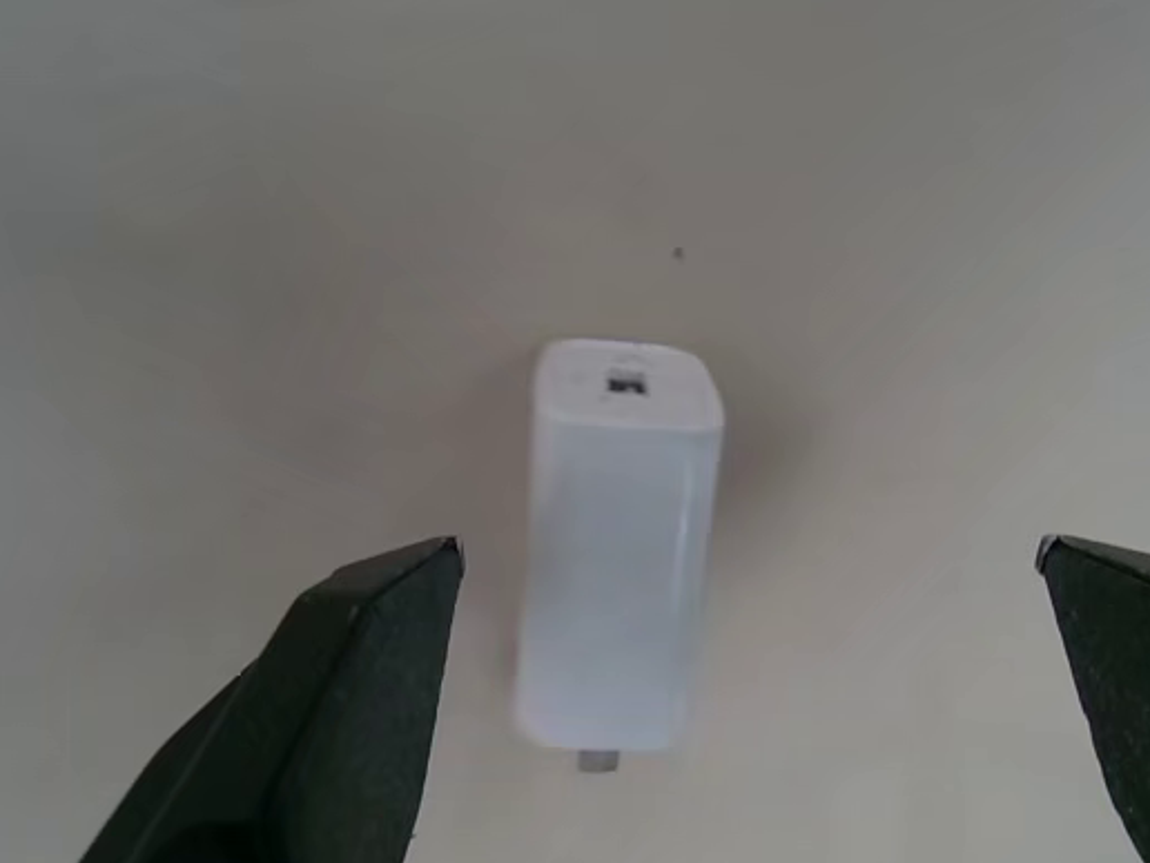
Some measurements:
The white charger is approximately 1 inch in width.
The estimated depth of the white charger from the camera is 4 inches.
